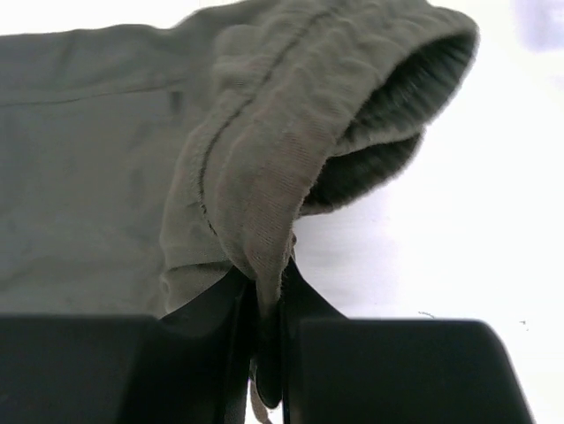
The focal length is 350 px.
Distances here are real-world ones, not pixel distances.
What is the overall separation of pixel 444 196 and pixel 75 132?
0.279 m

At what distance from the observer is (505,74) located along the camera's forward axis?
249 mm

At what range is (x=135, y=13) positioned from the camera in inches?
9.35

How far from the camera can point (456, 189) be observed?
272mm

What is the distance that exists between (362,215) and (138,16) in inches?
8.55

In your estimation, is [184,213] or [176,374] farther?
[184,213]

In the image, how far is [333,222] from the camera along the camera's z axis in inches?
10.98

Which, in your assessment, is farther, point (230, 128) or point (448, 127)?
point (448, 127)

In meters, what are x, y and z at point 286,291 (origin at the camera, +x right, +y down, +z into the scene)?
(0.001, 0.022, 0.096)

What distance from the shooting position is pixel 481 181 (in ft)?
0.887

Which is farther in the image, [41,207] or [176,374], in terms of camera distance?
[41,207]

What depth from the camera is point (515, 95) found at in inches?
9.95

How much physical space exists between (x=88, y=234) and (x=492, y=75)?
1.056 feet

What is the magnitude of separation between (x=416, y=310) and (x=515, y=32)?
0.737ft

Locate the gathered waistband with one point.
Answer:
(255, 159)

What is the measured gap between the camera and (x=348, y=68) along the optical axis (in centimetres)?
9.7

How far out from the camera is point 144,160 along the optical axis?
0.838 feet

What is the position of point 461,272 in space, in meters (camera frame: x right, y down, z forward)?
(0.153, 0.051, 0.291)
